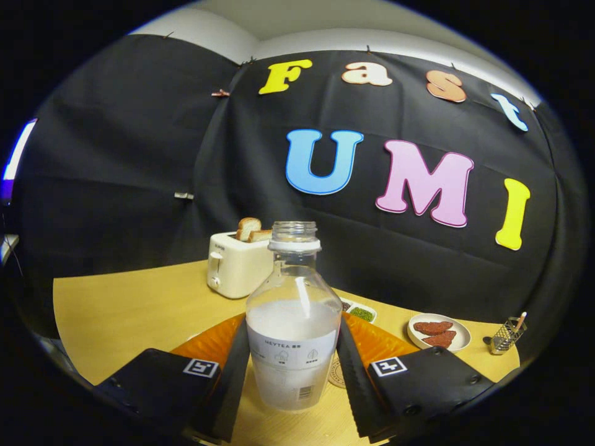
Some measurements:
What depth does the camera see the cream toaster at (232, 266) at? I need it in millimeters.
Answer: The cream toaster at (232, 266) sits about 447 mm away.
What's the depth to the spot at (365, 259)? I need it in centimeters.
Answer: Around 68.9 cm.
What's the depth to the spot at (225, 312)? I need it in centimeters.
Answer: 39.4 cm or so.
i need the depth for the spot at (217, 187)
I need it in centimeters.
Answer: It's 102.6 cm away.
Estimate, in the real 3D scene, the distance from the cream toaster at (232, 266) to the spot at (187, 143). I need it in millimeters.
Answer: It comes to 975 mm.
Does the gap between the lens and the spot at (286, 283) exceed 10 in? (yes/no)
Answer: no
